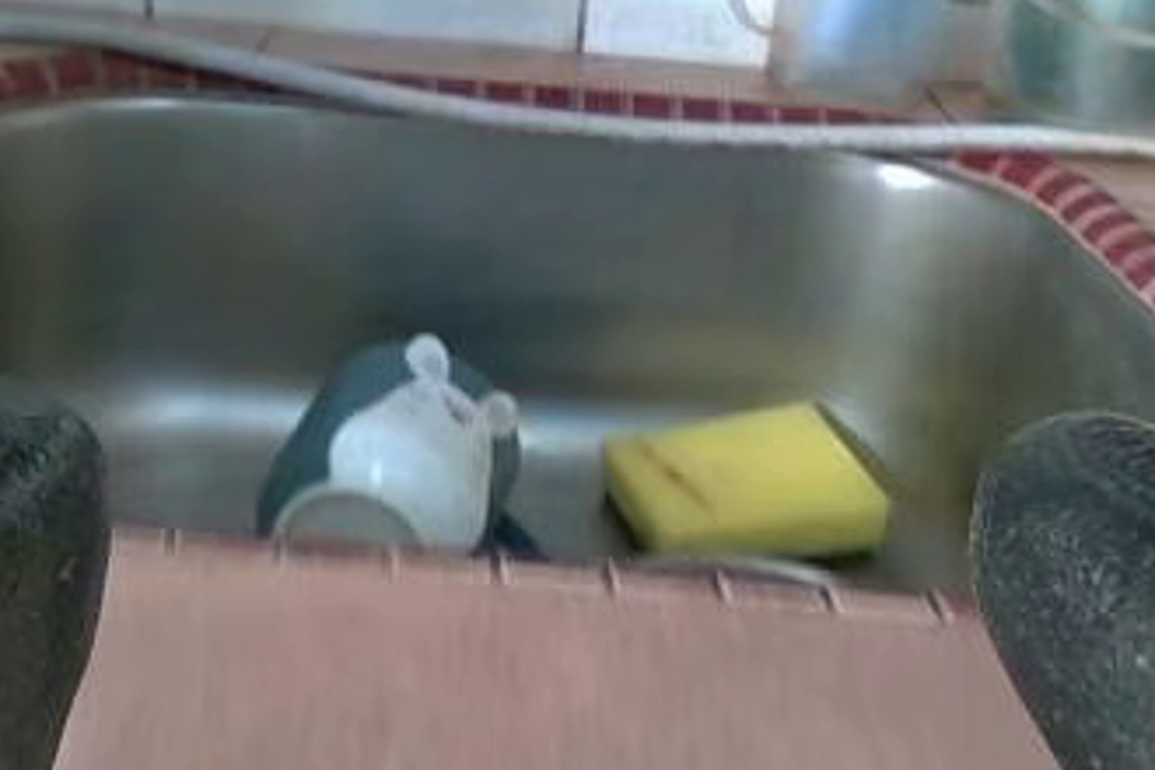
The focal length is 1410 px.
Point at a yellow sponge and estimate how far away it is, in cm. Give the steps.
Location: (768, 481)
Edges: (607, 479), (873, 479)
Apparent size = 873 − 607 = 266 px
Actual size ≈ 10.3 cm
Distance from the camera = focal length × actual size / apparent size = 1410 × 10.3 / 266 = 54.6 cm
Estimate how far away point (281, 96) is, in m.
0.553
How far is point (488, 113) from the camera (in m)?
0.542
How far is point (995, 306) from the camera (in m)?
0.516
